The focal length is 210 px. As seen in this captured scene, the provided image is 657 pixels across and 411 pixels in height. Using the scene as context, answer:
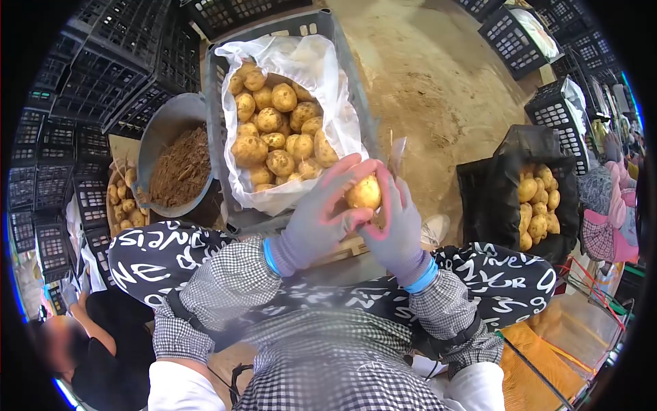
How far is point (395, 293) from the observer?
371 millimetres

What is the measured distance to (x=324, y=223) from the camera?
9.50 inches

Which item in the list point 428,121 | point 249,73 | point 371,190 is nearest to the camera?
point 371,190

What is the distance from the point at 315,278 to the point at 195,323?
311mm

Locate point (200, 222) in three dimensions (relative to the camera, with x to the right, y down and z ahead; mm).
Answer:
(-509, 47, 700)

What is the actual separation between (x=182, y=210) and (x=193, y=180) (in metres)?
0.116

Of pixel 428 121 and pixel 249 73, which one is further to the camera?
pixel 428 121

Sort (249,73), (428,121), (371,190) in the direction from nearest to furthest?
1. (371,190)
2. (249,73)
3. (428,121)

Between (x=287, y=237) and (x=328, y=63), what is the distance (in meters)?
0.397

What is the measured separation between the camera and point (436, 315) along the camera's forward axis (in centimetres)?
24.6

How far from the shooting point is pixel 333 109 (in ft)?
1.287

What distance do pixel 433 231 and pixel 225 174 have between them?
0.607 m

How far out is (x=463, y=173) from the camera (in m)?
0.644

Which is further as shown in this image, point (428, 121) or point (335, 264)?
point (428, 121)

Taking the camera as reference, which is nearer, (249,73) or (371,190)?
(371,190)

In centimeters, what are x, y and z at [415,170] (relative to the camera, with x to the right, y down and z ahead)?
(27.3, -12.9, 65.1)

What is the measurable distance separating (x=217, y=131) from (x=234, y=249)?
0.990 ft

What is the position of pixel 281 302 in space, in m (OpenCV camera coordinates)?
(-0.091, 0.168, 0.348)

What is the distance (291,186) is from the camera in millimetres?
387

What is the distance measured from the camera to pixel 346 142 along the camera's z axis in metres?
0.393

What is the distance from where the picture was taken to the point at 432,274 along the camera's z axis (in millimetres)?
271

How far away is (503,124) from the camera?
0.673 m

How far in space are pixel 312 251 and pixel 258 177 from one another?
34.5 centimetres
